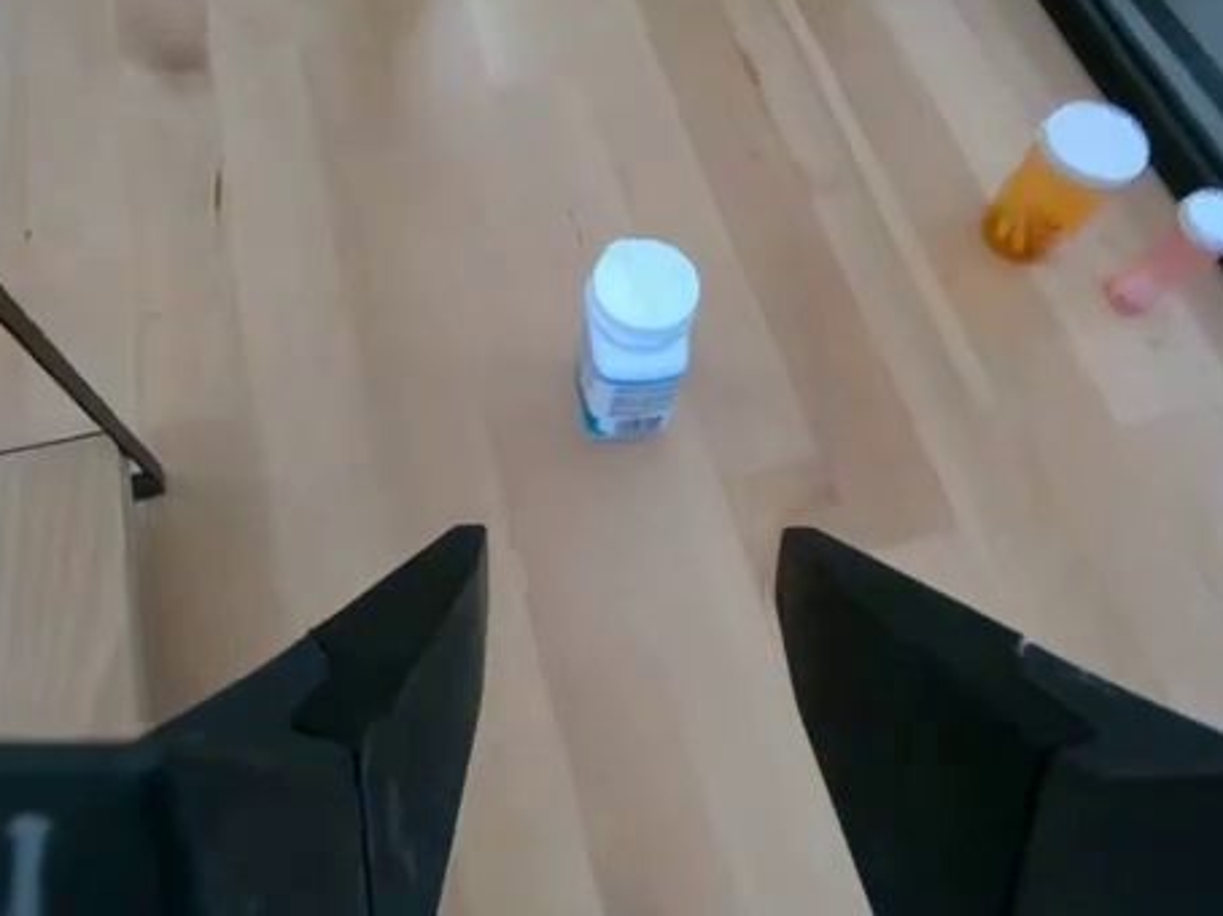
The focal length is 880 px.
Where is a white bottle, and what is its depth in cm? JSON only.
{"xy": [642, 286], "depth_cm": 31.7}
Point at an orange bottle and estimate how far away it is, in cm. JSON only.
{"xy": [1084, 160], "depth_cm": 37.7}
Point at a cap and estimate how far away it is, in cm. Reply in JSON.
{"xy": [1216, 219], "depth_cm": 37.2}
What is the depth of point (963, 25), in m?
0.505
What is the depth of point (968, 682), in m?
0.067
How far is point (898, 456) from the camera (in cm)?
38.4
